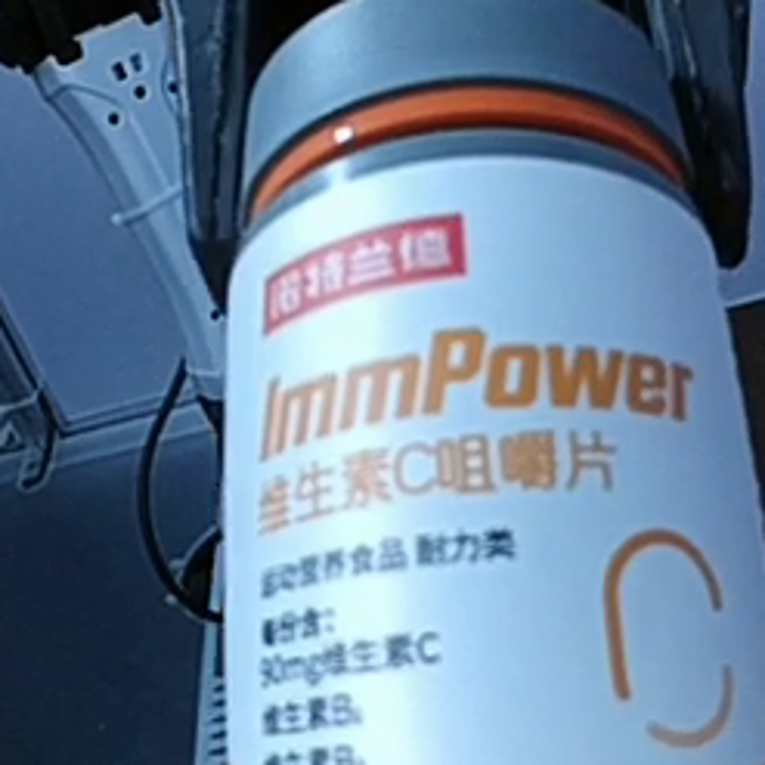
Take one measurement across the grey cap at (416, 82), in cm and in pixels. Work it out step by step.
Actual span ≈ 4.2 cm
Endpoints: (252, 98), (659, 60)
Span in pixels = √((659 - 252)² + (98 - 60)²) = 409 px
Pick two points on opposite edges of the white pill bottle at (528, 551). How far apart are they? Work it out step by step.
Actual span ≈ 4.5 cm
Endpoints: (228, 565), (763, 541)
Span in pixels = √((763 - 228)² + (565 - 541)²) = 536 px
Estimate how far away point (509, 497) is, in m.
0.08
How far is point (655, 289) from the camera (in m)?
0.09
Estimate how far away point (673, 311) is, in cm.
8.9
